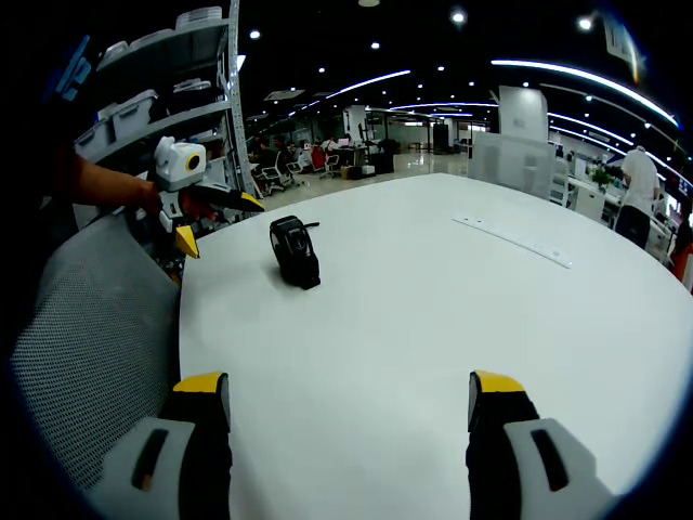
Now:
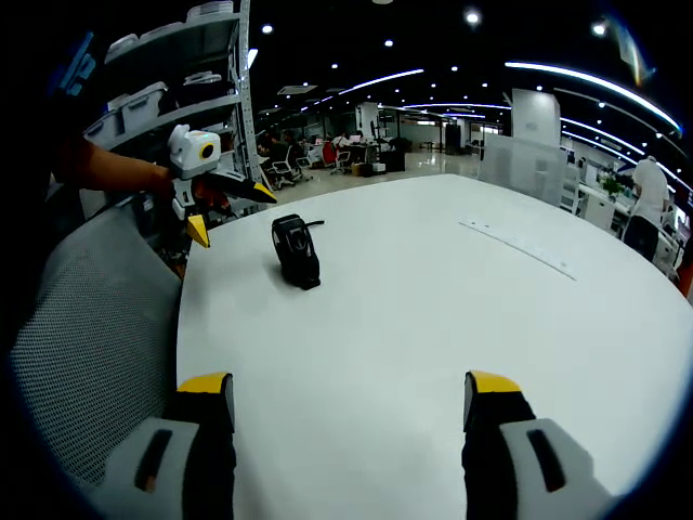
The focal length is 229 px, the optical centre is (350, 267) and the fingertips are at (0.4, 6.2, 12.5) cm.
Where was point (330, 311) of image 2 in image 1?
[329, 311]
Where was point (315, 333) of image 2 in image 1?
[318, 331]
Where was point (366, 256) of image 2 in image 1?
[364, 255]
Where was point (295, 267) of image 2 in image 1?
[294, 267]
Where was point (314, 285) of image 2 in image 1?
[314, 285]
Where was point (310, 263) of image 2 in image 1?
[309, 263]
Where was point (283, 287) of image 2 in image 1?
[282, 288]
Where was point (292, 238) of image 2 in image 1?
[292, 239]
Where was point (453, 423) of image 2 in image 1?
[457, 422]
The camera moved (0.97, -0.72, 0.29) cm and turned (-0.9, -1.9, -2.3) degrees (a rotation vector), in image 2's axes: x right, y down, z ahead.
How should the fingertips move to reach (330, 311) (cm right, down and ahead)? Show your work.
Match in image 1: (329, 311)
Lens distortion: small
With the camera's turn undone = (329, 311) rotated by (0.9, 1.9, 2.3) degrees = (335, 306)
Parallax in x = 335 - 330 = 5 px, too small to triangulate
Depth by eye ≈ 27.3 cm
Right of the camera = (x - centre x) * depth / focal length = (330 - 350) * 27.3 / 229 = -2.4 cm
Down from the camera = (y - centre y) * depth / focal length = (311 - 267) * 27.3 / 229 = 5.2 cm
Offset = (right, down, depth) - fingertips = (-2.4, 5.2, 27.3) - (0.4, 6.2, 12.5) = (-2.8, -1.0, 14.8) cm
If I closed now, would that point be between the fingertips? no
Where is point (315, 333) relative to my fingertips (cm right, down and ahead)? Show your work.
Match in image 1: (318, 331)
Lens distortion: small
With the camera's turn undone = (318, 331) rotated by (0.9, 1.9, 2.3) degrees = (323, 326)
Parallax in x = 323 - 315 = 8 px, too small to triangulate
Depth by eye ≈ 24.4 cm
Right of the camera ≈ -3.9 cm
Down from the camera ≈ 7.2 cm
Offset = (right, down, depth) - fingertips = (-3.9, 7.2, 24.4) - (0.4, 6.2, 12.5) = (-4.3, 1.0, 11.9) cm
If I closed now, would that point be between the fingertips? no
